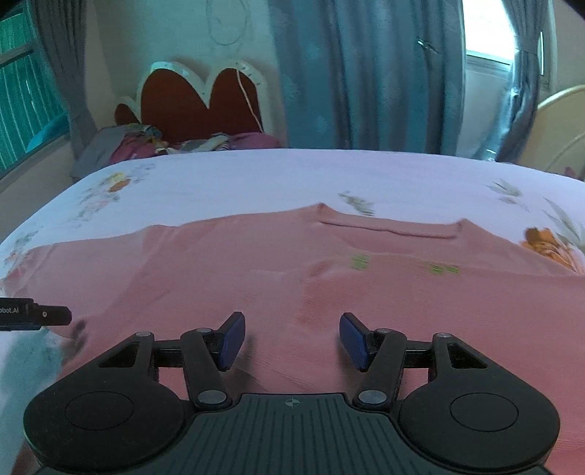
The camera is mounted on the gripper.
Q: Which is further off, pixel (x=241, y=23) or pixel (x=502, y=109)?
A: Pixel (x=241, y=23).
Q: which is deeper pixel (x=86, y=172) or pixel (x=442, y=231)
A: Pixel (x=86, y=172).
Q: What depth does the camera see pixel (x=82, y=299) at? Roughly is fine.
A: 0.25 m.
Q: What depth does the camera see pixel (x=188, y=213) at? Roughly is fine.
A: 0.37 m.
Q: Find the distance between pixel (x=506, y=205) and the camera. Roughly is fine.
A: 0.27 m.
